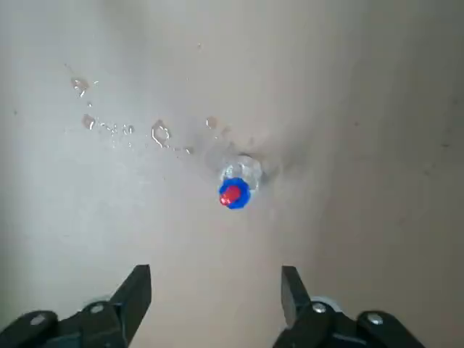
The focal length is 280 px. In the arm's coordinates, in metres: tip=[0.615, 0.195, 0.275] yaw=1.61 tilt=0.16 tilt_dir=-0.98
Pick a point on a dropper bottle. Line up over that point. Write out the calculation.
Dropper bottle: pixel (237, 187)
Spot straight below the gripper: (245, 195)
Error right in the picture: about -0.009 m
Error up in the picture: about 0.008 m
Picture right, in the arm's axes = (cos(yaw), sin(yaw)) = (cos(1.61), sin(1.61)) = (-0.039, 0.999)
Picture up, in the arm's axes = (-sin(yaw), cos(yaw)) = (-0.999, -0.039)
Move = error right * picture right + error up * picture up = -0.009 * (-0.039, 0.999) + 0.008 * (-0.999, -0.039) = (-0.008, -0.009) m
Target = tip + move = (0.615, 0.195) + (-0.008, -0.009) = (0.607, 0.186) m
Length of the move = sqrt((-0.008)^2 + (-0.009)^2) = 0.012 m
Lined up already (within 0.02 m)? 0.012 < 0.02, so yes
